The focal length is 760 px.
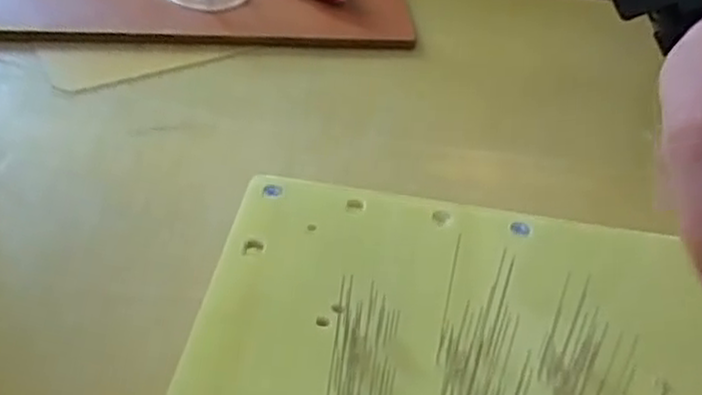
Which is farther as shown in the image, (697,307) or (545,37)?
(545,37)

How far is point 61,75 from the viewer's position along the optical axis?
30.0 cm

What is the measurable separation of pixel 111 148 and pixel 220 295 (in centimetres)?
12.0

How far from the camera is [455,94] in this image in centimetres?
31.5

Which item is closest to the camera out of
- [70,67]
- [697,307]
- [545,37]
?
[697,307]

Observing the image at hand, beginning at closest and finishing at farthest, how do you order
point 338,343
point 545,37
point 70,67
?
point 338,343, point 70,67, point 545,37

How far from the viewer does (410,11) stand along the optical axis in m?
0.364

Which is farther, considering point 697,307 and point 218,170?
point 218,170

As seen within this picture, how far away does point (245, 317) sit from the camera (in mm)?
174

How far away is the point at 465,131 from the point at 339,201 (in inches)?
3.96

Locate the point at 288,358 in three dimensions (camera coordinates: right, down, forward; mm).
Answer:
(-13, 34, 166)

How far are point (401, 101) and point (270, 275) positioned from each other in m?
0.137

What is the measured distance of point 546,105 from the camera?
316 mm

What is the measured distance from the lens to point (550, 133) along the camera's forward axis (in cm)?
30.3

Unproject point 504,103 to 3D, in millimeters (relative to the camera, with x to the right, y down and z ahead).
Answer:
(64, -39, 315)

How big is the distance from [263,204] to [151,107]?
0.341 feet

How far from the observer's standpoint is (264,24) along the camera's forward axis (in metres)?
0.333

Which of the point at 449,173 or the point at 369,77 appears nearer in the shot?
the point at 449,173

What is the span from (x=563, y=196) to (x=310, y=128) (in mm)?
97

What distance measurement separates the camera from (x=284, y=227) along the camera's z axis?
0.201 metres

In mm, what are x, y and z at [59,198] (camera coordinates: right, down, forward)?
(-97, 0, 256)

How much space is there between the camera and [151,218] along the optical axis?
25.5cm

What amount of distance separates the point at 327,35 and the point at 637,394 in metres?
0.213
